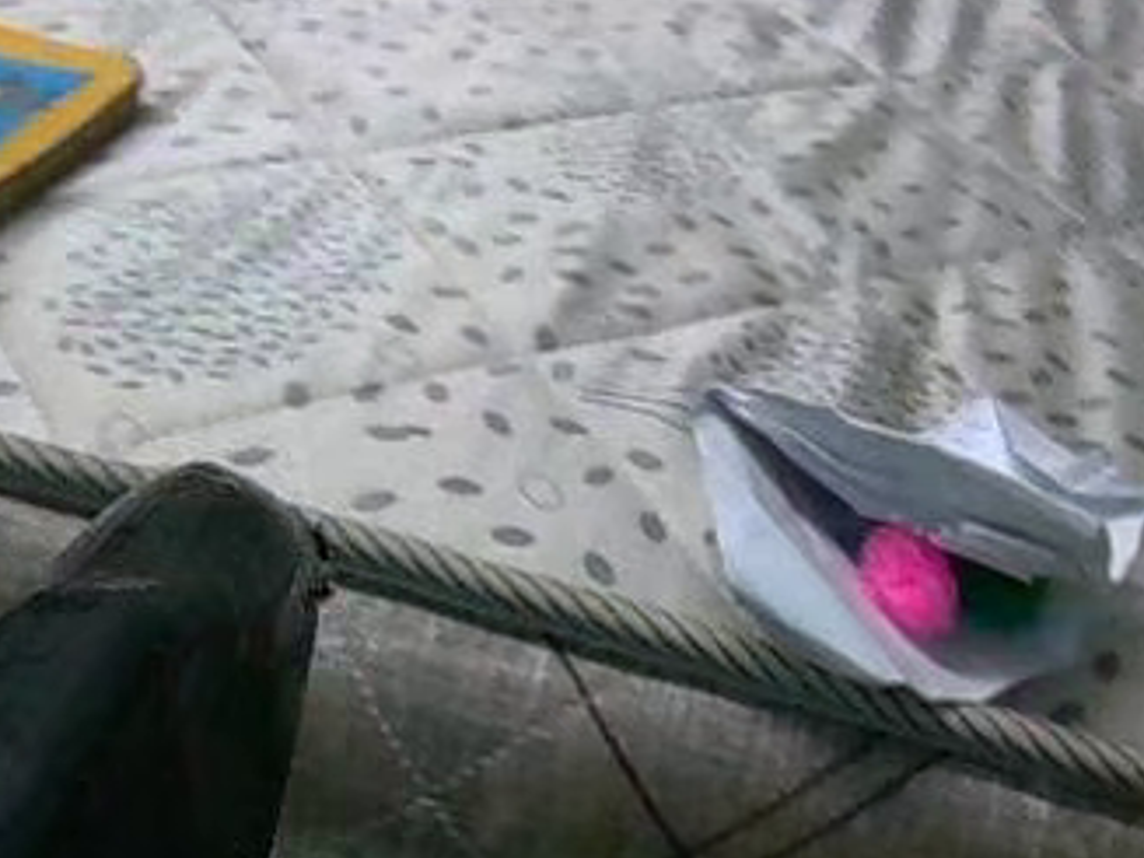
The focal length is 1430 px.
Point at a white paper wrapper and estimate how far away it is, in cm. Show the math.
Location: (1019, 502)
Opposite edges: (720, 539), (1136, 557)
Size in pixels = sqrt((1136 - 720)^2 + (557 - 539)^2) = 416 px
Real size: about 7.4 cm
Distance = focal length * real size / size in pixels = 1430 * 7.4 / 416 = 25.4 cm
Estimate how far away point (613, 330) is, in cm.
34.0
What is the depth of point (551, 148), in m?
0.403
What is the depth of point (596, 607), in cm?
26.7
